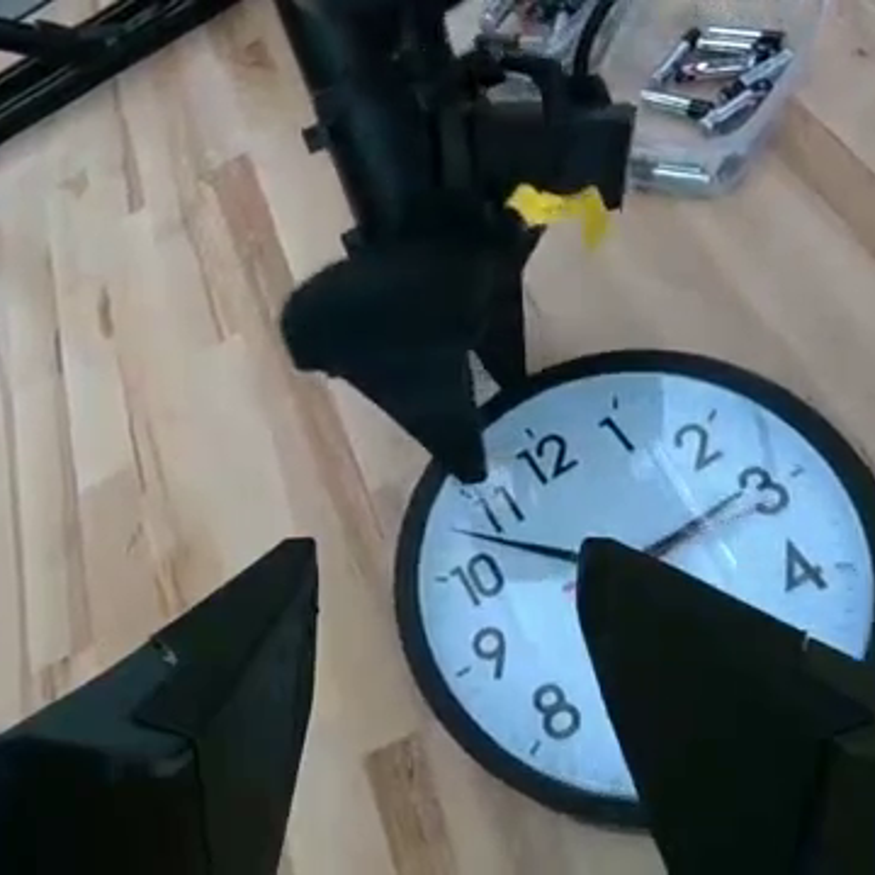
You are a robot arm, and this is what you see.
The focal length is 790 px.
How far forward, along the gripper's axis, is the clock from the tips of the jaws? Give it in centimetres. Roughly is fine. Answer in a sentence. I'd say 21 cm.
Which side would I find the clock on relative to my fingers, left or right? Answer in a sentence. I'm going with right.
